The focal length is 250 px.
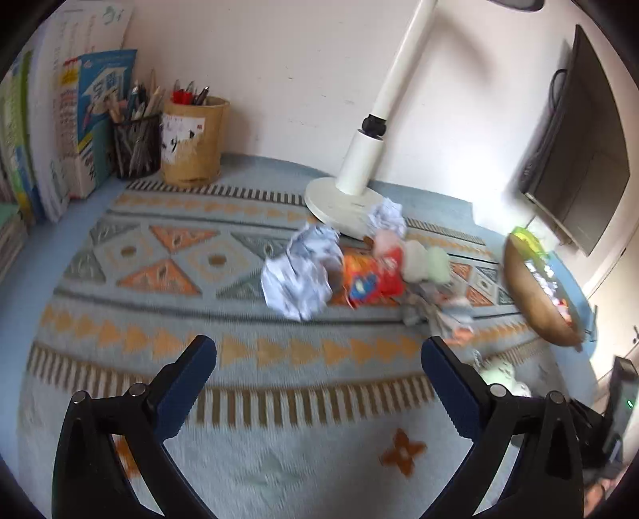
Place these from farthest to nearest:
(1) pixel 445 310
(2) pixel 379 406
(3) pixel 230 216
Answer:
1. (3) pixel 230 216
2. (1) pixel 445 310
3. (2) pixel 379 406

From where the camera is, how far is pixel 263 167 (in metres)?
0.386

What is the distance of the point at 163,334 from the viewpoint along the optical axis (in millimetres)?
156

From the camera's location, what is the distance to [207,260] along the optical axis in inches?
8.73

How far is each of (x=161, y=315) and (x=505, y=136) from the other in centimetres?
67.7

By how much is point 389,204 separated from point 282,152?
205 mm

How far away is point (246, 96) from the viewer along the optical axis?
30.5cm

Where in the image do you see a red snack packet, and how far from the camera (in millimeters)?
(372, 276), 224 millimeters

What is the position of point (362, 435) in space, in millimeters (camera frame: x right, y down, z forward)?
(33, 123, 145)

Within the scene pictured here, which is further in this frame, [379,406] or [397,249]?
[397,249]

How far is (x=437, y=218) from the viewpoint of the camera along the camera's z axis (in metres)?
0.459

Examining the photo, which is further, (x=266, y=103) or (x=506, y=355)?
(x=266, y=103)

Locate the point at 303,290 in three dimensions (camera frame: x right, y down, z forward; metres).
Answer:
(-0.010, 0.019, 0.194)

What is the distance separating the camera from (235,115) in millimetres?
324

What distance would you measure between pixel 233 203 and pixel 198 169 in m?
0.072

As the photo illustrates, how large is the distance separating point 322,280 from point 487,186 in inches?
20.96

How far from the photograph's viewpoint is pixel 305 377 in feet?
0.558

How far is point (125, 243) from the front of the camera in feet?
0.658
